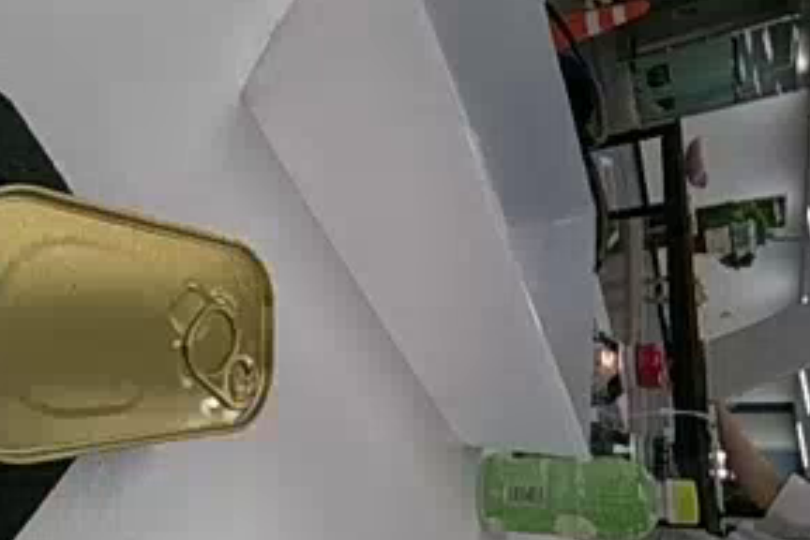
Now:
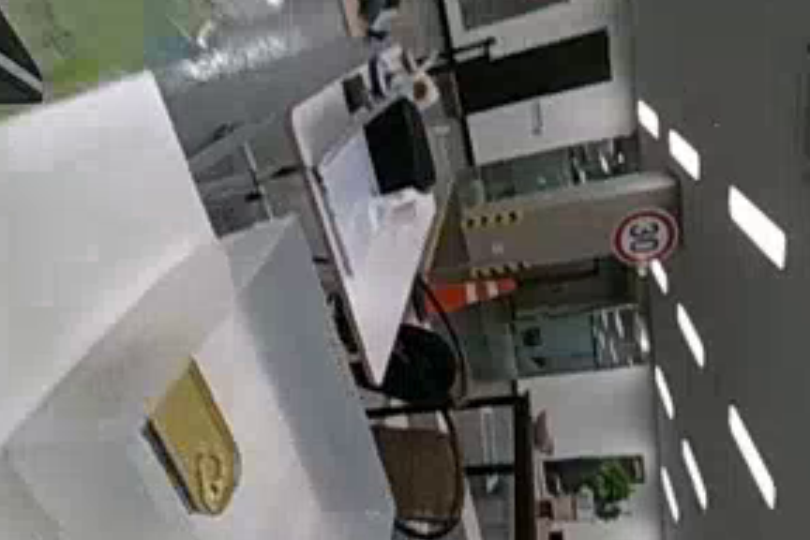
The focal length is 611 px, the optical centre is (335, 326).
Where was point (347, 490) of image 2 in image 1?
[538, 189]
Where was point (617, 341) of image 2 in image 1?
[763, 67]
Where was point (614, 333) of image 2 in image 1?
[760, 57]
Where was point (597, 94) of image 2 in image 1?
out of view
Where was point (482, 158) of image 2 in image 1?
out of view
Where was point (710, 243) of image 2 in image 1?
out of view
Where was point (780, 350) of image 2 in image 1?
out of view
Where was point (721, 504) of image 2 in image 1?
out of view
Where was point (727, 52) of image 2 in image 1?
out of view
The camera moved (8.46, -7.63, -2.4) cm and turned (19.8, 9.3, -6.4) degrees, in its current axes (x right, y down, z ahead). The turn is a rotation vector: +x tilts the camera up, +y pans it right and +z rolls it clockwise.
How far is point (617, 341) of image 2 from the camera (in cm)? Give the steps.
Same point in image 1: (763, 67)
Lens distortion: small
Corrected for the turn = (763, 67) rotated by (-19.8, -9.3, 6.4) degrees = (619, 340)
Shift in x = 619 - 617 = 2 px, too small to triangulate
Depth ~ 876.2 cm
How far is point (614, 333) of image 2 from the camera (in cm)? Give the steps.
Same point in image 1: (760, 57)
Lens distortion: small
Corrected for the turn = (760, 57) rotated by (-19.8, -9.3, 6.4) degrees = (616, 332)
Shift in x = 616 - 614 = 2 px, too small to triangulate
Depth ~ 873.6 cm
